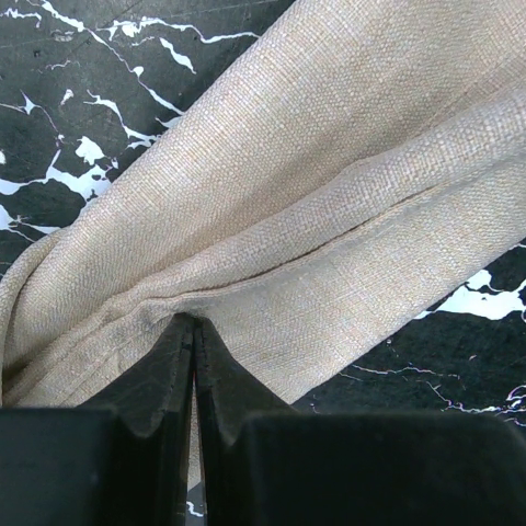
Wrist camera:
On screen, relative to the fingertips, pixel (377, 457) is lower.
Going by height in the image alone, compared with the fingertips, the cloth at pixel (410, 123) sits higher.
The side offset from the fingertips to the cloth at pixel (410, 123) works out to 6.0 centimeters right.
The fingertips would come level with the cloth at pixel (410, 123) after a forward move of 3.0 centimeters.
